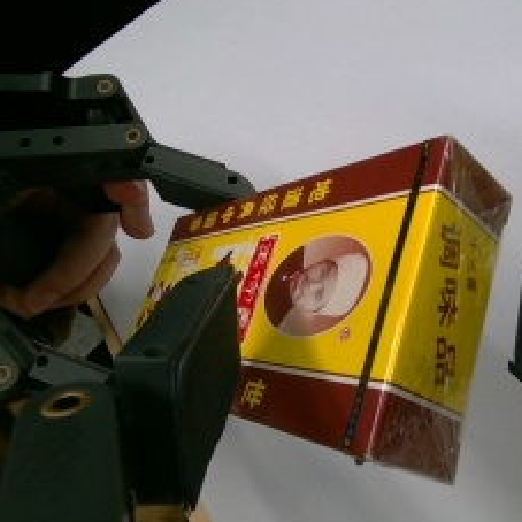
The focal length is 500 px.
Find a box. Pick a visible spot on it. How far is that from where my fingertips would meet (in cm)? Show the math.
Where the fingertips would meet: pixel (376, 301), depth ≈ 11.2 cm
Box: pixel (359, 247), depth ≈ 11.4 cm
Forward = object depth − fingertip depth = 11.4 − 11.2 = 0.2 cm
Right of the fingertips ≈ -0.4 cm
Down from the fingertips ≈ -1.2 cm
Total distance = √(forward² + right² + down²) = √(0.2² + (-0.4)² + (-1.2)²) = 1.3 cm
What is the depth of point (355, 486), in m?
0.197
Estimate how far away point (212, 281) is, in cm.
9.0
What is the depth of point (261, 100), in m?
0.352
